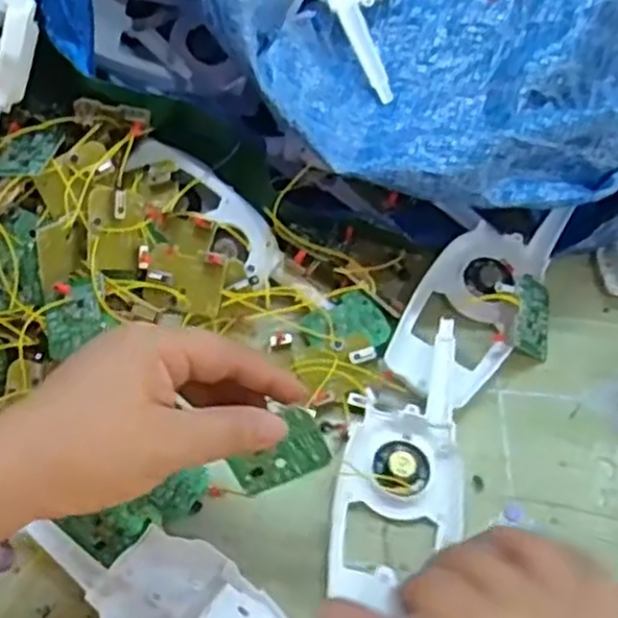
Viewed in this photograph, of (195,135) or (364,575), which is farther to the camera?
(195,135)

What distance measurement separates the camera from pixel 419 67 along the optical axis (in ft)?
1.44

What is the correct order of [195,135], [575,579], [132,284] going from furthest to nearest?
[195,135] > [132,284] > [575,579]

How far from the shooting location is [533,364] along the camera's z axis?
436mm

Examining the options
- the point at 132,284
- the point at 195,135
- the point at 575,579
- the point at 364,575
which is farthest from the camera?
the point at 195,135

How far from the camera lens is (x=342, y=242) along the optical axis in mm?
460

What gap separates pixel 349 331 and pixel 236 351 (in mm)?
132

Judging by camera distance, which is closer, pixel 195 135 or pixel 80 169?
pixel 80 169

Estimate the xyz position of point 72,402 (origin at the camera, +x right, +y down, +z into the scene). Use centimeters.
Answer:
(-8.6, 3.4, 26.6)

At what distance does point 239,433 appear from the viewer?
0.977 feet

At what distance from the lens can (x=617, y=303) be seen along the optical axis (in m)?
0.46

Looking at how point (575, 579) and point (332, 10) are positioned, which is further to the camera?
point (332, 10)

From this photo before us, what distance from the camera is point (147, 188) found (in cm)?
41.5

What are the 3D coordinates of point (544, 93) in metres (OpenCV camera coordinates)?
(0.119, -0.111, 0.411)

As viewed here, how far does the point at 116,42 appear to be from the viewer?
443mm

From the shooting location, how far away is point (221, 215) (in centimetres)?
42.8

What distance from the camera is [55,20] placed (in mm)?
385

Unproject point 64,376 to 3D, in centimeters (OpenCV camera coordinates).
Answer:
(-9.1, 2.5, 27.1)

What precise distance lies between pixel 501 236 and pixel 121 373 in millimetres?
262

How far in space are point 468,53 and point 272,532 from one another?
0.915 ft

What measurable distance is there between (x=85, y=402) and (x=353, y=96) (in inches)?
9.66

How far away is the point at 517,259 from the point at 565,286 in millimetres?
44

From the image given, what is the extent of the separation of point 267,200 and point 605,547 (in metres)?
0.25
